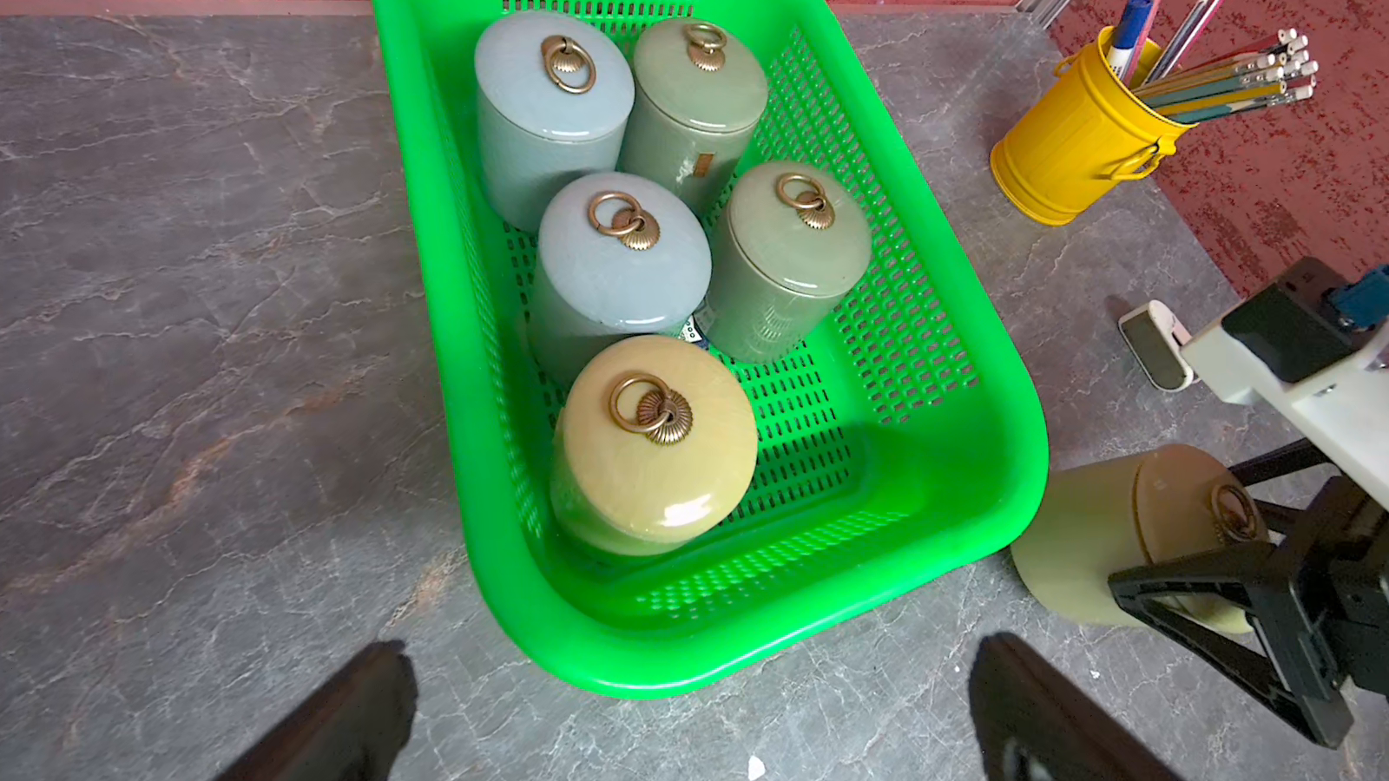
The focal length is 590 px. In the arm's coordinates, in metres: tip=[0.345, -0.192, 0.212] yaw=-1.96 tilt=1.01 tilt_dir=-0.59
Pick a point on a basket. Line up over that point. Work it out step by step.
Basket: at (660, 669)
Spot straight below the gripper: (593, 677)
Error right in the image ~ 0.021 m
Error up in the image ~ 0.002 m
Image right, in the arm's axes = (cos(yaw), sin(yaw)) = (cos(-1.96), sin(-1.96)) = (-0.379, -0.925)
Image up, in the arm's axes = (-sin(yaw), cos(yaw)) = (0.925, -0.379)
Move = error right * image right + error up * image up = 0.021 * (-0.379, -0.925) + 0.002 * (0.925, -0.379) = (-0.006, -0.020) m
Goal = tip + move = (0.345, -0.192) + (-0.006, -0.020) = (0.339, -0.212) m
Distance to move = sqrt((-0.006)**2 + (-0.020)**2) = 0.021 m
Lined up before moving (within 0.02 m)? 0.021 >= 0.02, so no
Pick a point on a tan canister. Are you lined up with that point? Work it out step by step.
Tan canister: at (653, 449)
Spot straight below the gripper: (593, 677)
Error right in the image ~ 0.016 m
Error up in the image ~ 0.071 m
Image right, in the arm's axes = (cos(yaw), sin(yaw)) = (cos(-1.96), sin(-1.96)) = (-0.379, -0.925)
Image up, in the arm's axes = (-sin(yaw), cos(yaw)) = (0.925, -0.379)
Move = error right * image right + error up * image up = 0.016 * (-0.379, -0.925) + 0.071 * (0.925, -0.379) = (0.060, -0.042) m
Goal = tip + move = (0.345, -0.192) + (0.060, -0.042) = (0.405, -0.234) m
Distance to move = sqrt(0.060**2 + (-0.042)**2) = 0.073 m
Lined up (within 0.02 m)? 0.073 >= 0.02, so no
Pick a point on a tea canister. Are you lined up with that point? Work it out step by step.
Tea canister: at (1128, 531)
Spot straight below the gripper: (593, 677)
Error right in the image ~ 0.249 m
Error up in the image ~ 0.055 m
Image right, in the arm's axes = (cos(yaw), sin(yaw)) = (cos(-1.96), sin(-1.96)) = (-0.379, -0.925)
Image up, in the arm's axes = (-sin(yaw), cos(yaw)) = (0.925, -0.379)
Move = error right * image right + error up * image up = 0.249 * (-0.379, -0.925) + 0.055 * (0.925, -0.379) = (-0.043, -0.251) m
Goal = tip + move = (0.345, -0.192) + (-0.043, -0.251) = (0.302, -0.443) m
Distance to move = sqrt((-0.043)**2 + (-0.251)**2) = 0.255 m
Lined up (within 0.02 m)? 0.255 >= 0.02, so no
